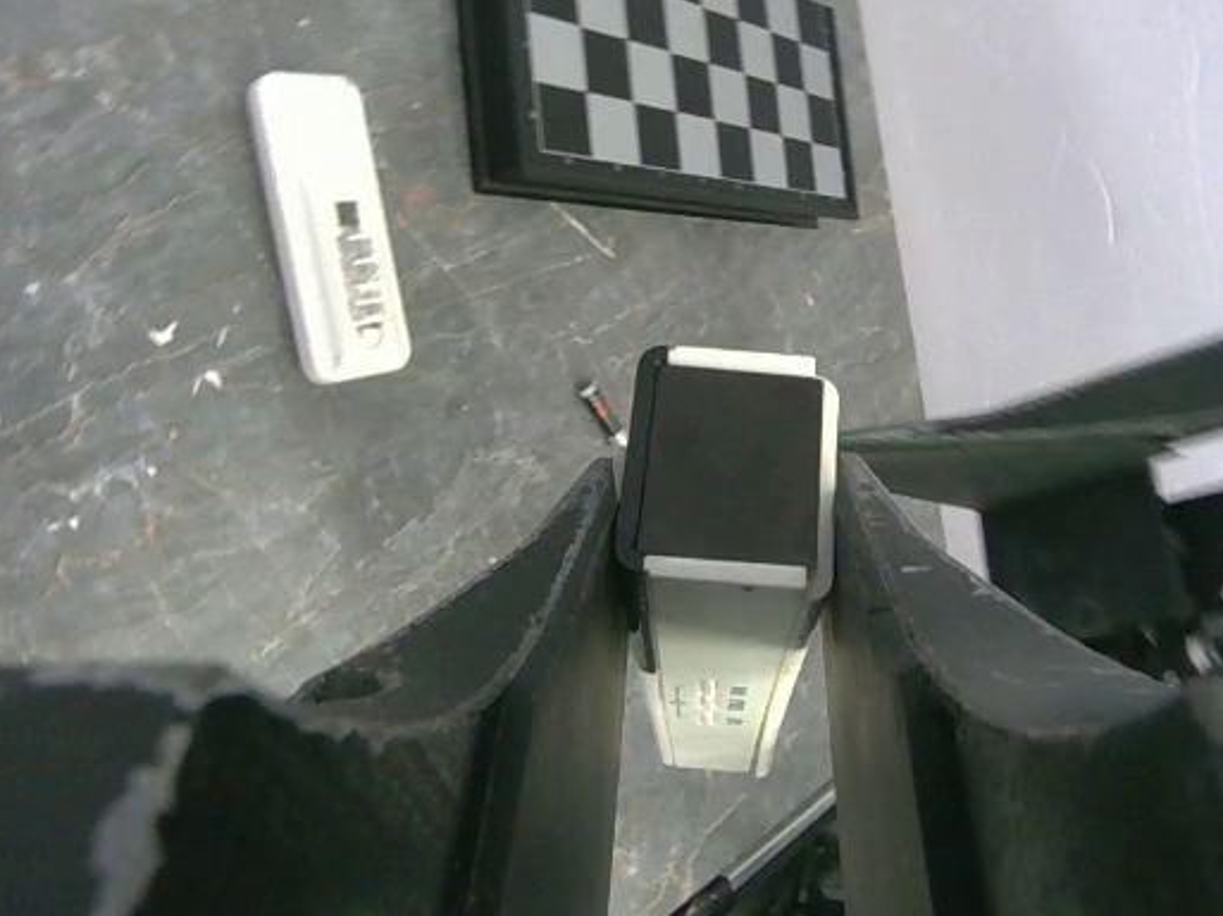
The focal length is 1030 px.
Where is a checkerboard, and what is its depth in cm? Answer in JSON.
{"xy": [649, 63], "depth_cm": 58.2}
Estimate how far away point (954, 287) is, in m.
0.88
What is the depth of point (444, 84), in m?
0.51
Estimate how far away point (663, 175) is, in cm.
58.1
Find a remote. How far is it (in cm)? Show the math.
Pixel: (311, 134)
Endpoints: (299, 74), (359, 376)
Apparent span = √((359 - 299)² + (376 - 74)²) = 308 px
Physical span ≈ 13.0 cm
Distance from the camera = focal length × physical span / apparent span = 1030 × 13.0 / 308 = 43.5 cm
